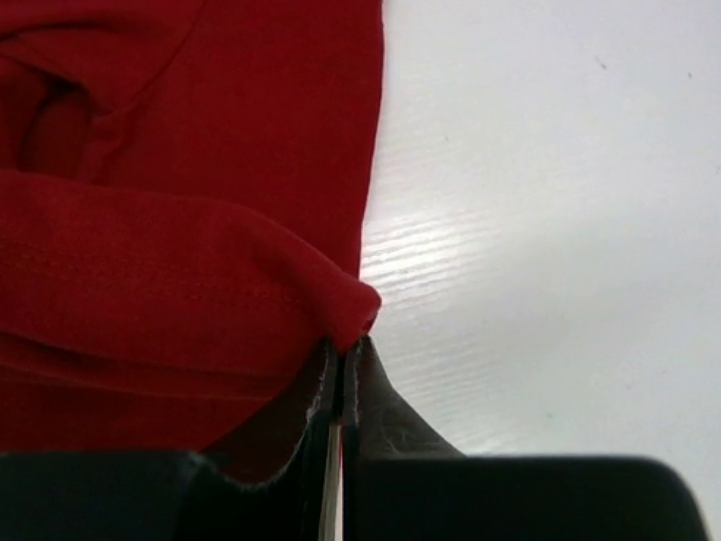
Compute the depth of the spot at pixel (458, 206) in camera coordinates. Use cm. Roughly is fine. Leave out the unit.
26

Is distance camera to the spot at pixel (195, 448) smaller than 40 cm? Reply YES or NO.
YES

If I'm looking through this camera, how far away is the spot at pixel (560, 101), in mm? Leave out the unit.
272

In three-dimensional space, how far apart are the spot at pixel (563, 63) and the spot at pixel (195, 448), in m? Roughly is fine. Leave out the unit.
0.23

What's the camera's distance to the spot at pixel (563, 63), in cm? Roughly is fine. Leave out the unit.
28

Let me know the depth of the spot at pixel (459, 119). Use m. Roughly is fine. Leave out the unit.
0.26

